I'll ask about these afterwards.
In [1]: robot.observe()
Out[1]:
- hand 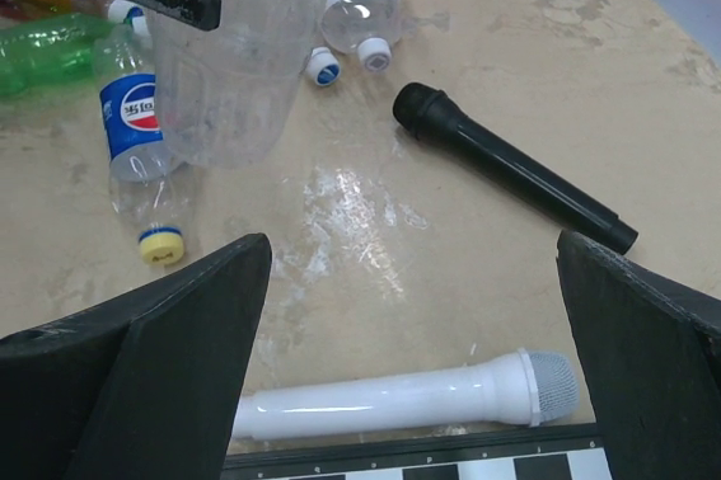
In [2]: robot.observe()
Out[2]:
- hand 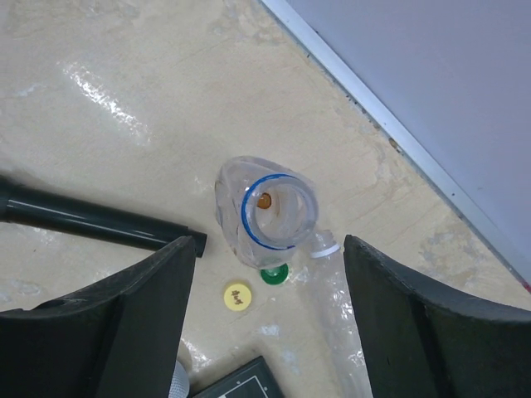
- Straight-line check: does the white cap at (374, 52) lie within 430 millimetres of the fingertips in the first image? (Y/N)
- Y
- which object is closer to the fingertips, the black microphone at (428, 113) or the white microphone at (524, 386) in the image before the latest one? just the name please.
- the white microphone
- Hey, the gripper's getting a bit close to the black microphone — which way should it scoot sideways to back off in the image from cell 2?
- right
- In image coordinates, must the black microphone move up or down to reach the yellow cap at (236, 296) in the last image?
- down
